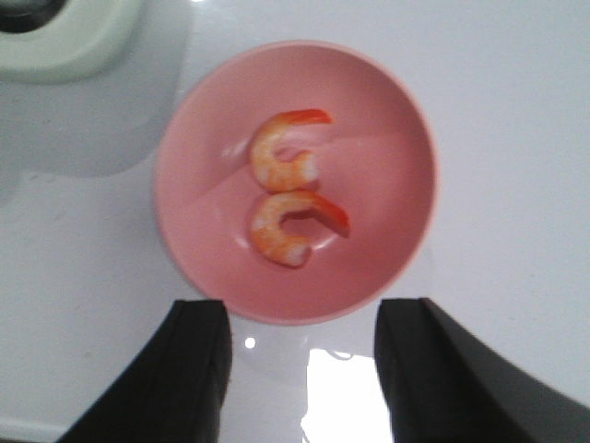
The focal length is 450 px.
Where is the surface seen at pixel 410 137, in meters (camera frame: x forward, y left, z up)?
(0.233, -0.061, 0.037)

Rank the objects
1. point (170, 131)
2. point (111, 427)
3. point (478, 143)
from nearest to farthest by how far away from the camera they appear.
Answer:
point (111, 427), point (170, 131), point (478, 143)

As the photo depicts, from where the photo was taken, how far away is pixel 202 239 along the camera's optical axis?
239 mm

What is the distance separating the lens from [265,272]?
0.829 feet

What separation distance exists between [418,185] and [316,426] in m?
0.15

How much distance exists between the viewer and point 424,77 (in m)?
0.29

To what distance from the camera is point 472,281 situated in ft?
0.90

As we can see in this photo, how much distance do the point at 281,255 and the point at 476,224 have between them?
12.1 cm

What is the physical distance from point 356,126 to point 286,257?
0.08m

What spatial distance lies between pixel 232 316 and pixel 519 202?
187 mm

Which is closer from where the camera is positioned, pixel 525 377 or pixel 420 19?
pixel 525 377

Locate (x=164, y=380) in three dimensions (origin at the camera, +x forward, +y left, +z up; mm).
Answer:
(81, 23, -30)

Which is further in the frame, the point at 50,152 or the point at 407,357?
the point at 50,152

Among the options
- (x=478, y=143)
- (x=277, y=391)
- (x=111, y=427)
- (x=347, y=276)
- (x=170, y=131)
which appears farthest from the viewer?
(x=478, y=143)

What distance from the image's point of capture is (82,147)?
0.28 m

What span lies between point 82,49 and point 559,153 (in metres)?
0.28

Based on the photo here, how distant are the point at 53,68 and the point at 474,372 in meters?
0.23

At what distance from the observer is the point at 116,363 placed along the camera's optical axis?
262mm

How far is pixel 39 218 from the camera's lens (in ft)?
0.89

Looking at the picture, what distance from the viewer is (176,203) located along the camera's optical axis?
0.738 feet

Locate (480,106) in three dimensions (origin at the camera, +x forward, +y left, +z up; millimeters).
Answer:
(286, -118, 65)

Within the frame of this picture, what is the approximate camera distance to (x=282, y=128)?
264 mm

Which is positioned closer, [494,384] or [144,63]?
[494,384]
